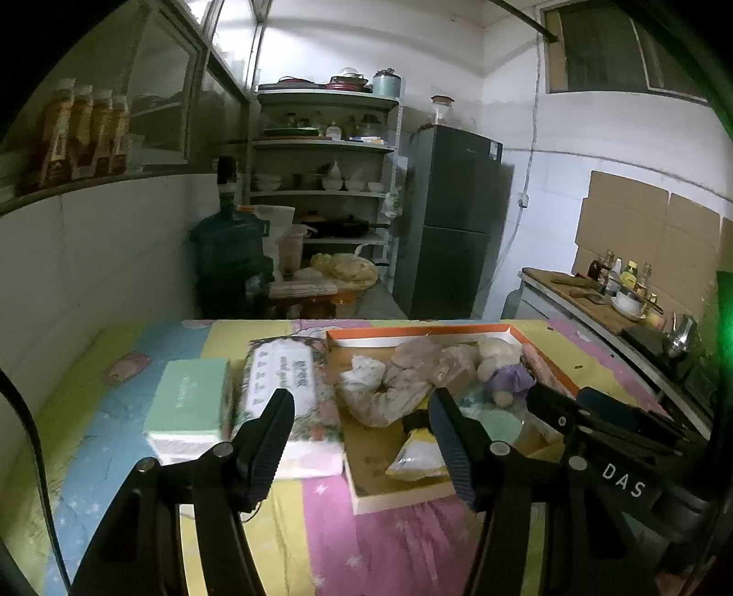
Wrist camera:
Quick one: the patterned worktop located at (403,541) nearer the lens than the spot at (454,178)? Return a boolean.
true
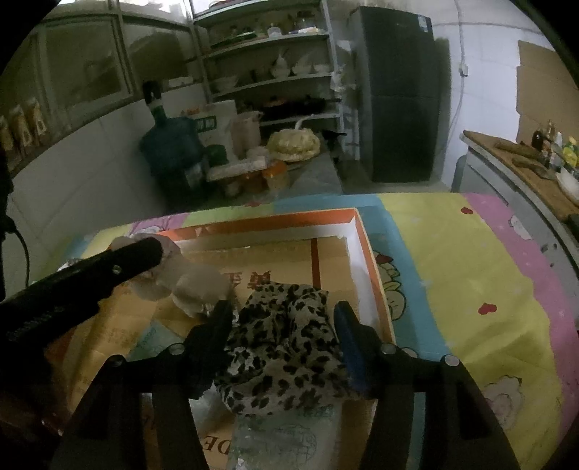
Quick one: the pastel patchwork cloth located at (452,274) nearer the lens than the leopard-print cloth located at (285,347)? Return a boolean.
false
